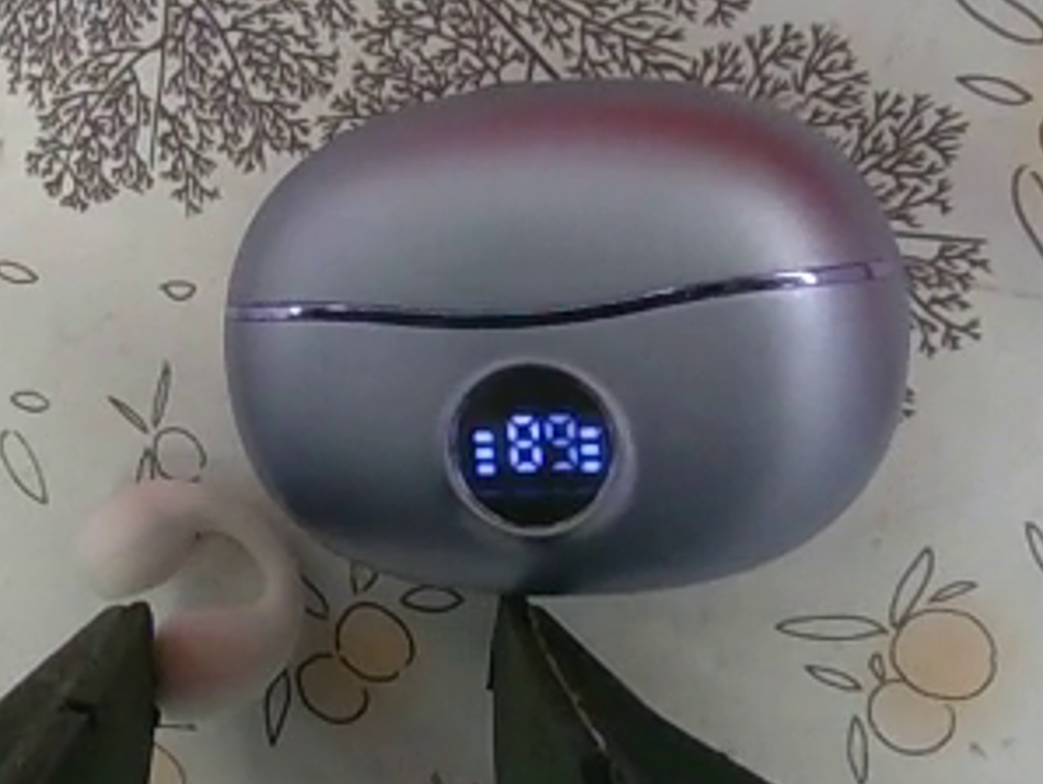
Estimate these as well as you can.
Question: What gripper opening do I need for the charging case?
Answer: About 6.2 cm, judging by the image.

